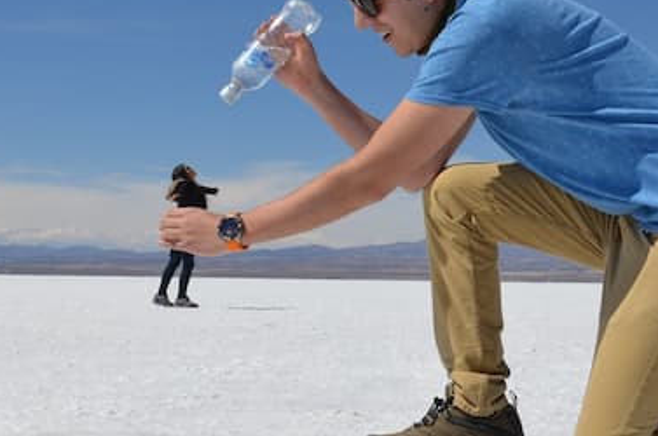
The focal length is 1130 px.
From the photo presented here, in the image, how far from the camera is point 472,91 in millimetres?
2741

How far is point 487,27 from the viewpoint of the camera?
272cm

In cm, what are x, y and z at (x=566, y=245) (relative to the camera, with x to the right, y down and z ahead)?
(71, 8, 345)

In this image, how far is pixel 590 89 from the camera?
114 inches

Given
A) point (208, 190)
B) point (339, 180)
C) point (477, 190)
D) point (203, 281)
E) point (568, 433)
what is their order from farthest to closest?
point (203, 281) > point (208, 190) > point (568, 433) > point (477, 190) > point (339, 180)

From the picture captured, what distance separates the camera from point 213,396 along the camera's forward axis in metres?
4.97

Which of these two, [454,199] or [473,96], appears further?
[454,199]

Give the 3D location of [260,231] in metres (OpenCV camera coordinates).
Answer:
(-0.16, 0.03, 2.62)

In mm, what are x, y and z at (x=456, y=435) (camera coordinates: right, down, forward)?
(372, 636, 3357)

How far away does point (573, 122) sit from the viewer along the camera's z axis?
293cm

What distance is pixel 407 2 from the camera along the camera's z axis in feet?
9.76

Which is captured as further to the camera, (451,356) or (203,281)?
(203,281)

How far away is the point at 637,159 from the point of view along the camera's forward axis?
2.94 meters

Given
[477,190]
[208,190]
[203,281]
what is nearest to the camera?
[477,190]

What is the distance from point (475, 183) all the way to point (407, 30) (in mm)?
567

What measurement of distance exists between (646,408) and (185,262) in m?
10.9

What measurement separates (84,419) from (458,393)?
1504 mm

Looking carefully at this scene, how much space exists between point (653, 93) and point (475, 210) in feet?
2.12

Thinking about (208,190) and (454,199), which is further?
(208,190)

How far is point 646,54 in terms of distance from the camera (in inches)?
118

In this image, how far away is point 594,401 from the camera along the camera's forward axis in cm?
297

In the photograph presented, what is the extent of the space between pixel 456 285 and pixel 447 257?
0.30ft

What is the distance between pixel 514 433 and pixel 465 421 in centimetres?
17
